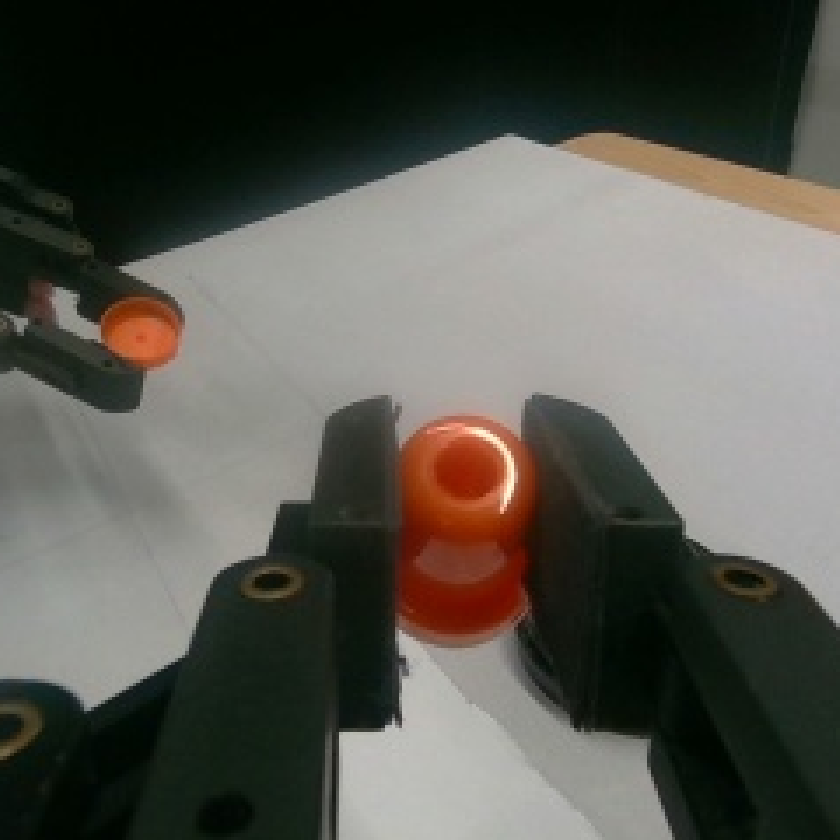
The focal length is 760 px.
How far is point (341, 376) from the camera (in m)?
0.37
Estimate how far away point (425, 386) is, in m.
0.35
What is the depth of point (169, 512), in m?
0.30
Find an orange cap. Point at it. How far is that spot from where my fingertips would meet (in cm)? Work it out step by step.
Where the fingertips would meet: at (454, 463), depth ≈ 11.2 cm
Orange cap: at (141, 320), depth ≈ 26.0 cm
Forward = object depth - fingertip depth = 26.0 - 11.2 = 14.8 cm
Right of the fingertips ≈ -9.5 cm
Down from the fingertips ≈ -4.0 cm
Distance = sqrt(forward^2 + right^2 + down^2) = sqrt(14.8^2 + (-9.5)^2 + (-4.0)^2) = 18.0 cm
